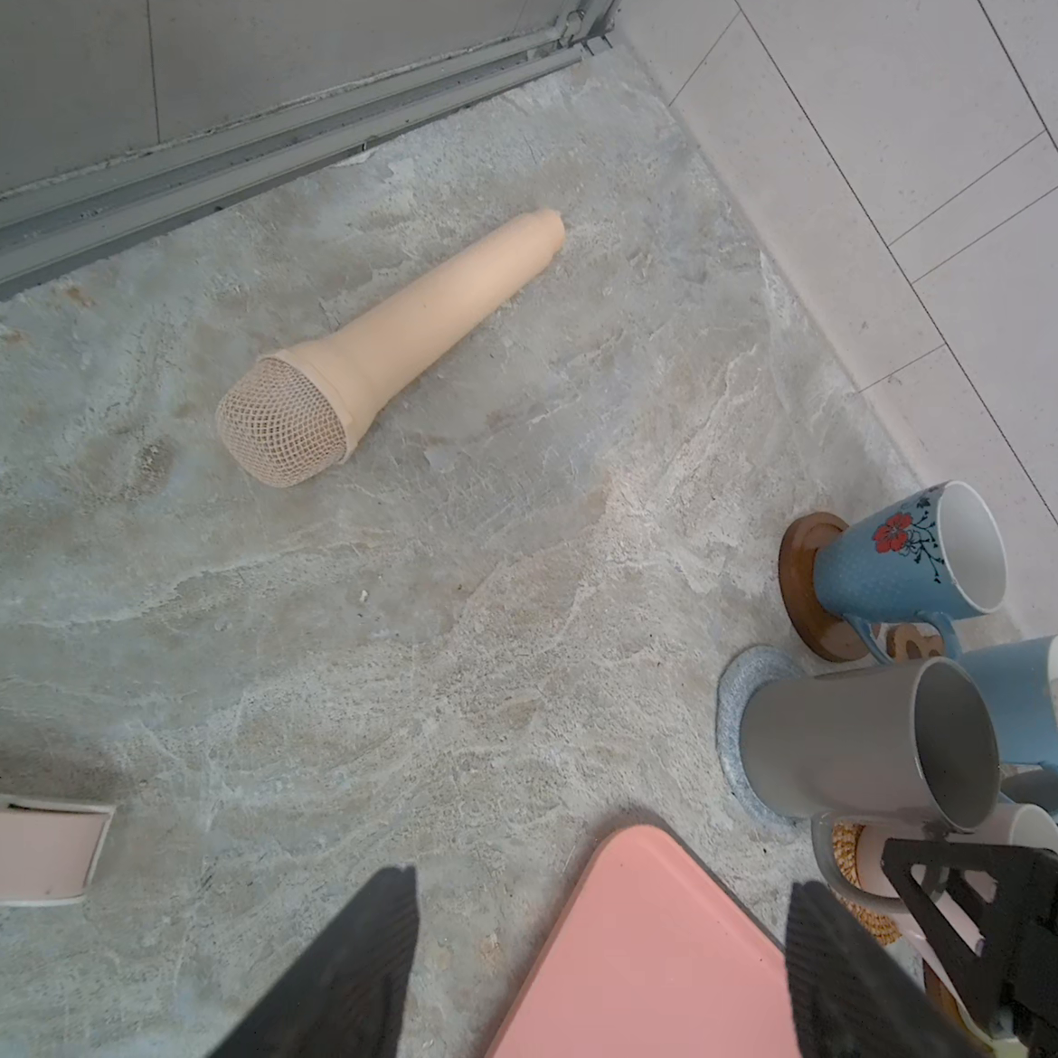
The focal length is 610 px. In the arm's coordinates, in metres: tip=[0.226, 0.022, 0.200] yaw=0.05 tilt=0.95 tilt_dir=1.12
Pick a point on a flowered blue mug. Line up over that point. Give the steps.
Flowered blue mug: pixel (905, 566)
Spot straight below the gripper: (323, 826)
Offset right in the picture ≈ 0.307 m
Offset up in the picture ≈ 0.132 m
Picture right, in the arm's axes = (cos(yaw), sin(yaw)) = (cos(0.05), sin(0.05)) = (0.999, 0.050)
Picture up, in the arm's axes = (-sin(yaw), cos(yaw)) = (-0.050, 0.999)
Move = offset right × picture right + offset up × picture up = 0.307 × (0.999, 0.050) + 0.132 × (-0.050, 0.999) = (0.300, 0.147) m
Goal = tip + move = (0.226, 0.022) + (0.300, 0.147) = (0.526, 0.169) m
Length of the move = √(0.300² + 0.147²) = 0.334 m
Already lined up (within 0.02 m)? 0.334 ≥ 0.02, so no
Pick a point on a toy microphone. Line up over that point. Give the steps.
Toy microphone: pixel (383, 349)
Spot straight below the gripper: (323, 826)
Offset right in the picture ≈ -0.008 m (measured in the arm's xy plane; from this camera angle, the point appears right of the landing spot)
Offset up in the picture ≈ 0.190 m
Picture right, in the arm's axes = (cos(yaw), sin(yaw)) = (cos(0.05), sin(0.05)) = (0.999, 0.050)
Picture up, in the arm's axes = (-sin(yaw), cos(yaw)) = (-0.050, 0.999)
Move = offset right × picture right + offset up × picture up = -0.008 × (0.999, 0.050) + 0.190 × (-0.050, 0.999) = (-0.017, 0.189) m
Goal = tip + move = (0.226, 0.022) + (-0.017, 0.189) = (0.209, 0.211) m
Length of the move = √((-0.017)² + 0.189²) = 0.190 m
Already lined up (within 0.02 m)? 0.190 ≥ 0.02, so no
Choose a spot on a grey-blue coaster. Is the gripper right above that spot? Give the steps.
Grey-blue coaster: pixel (732, 724)
Spot straight below the gripper: (323, 826)
Offset right in the picture ≈ 0.233 m
Offset up in the picture ≈ 0.044 m
Picture right, in the arm's axes = (cos(yaw), sin(yaw)) = (cos(0.05), sin(0.05)) = (0.999, 0.050)
Picture up, in the arm's axes = (-sin(yaw), cos(yaw)) = (-0.050, 0.999)
Move = offset right × picture right + offset up × picture up = 0.233 × (0.999, 0.050) + 0.044 × (-0.050, 0.999) = (0.231, 0.056) m
Goal = tip + move = (0.226, 0.022) + (0.231, 0.056) = (0.457, 0.078) m
Length of the move = √(0.231² + 0.056²) = 0.238 m
Lined up (within 0.02 m)? 0.238 ≥ 0.02, so no
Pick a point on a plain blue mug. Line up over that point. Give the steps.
Plain blue mug: pixel (1023, 697)
Spot straight below the gripper: (323, 826)
Offset right in the picture ≈ 0.418 m
Offset up in the picture ≈ 0.061 m
Picture right, in the arm's axes = (cos(yaw), sin(yaw)) = (cos(0.05), sin(0.05)) = (0.999, 0.050)
Picture up, in the arm's axes = (-sin(yaw), cos(yaw)) = (-0.050, 0.999)
Move = offset right × picture right + offset up × picture up = 0.418 × (0.999, 0.050) + 0.061 × (-0.050, 0.999) = (0.415, 0.082) m
Goal = tip + move = (0.226, 0.022) + (0.415, 0.082) = (0.641, 0.104) m
Length of the move = √(0.415² + 0.082²) = 0.423 m
Already lined up (within 0.02 m)? 0.423 ≥ 0.02, so no
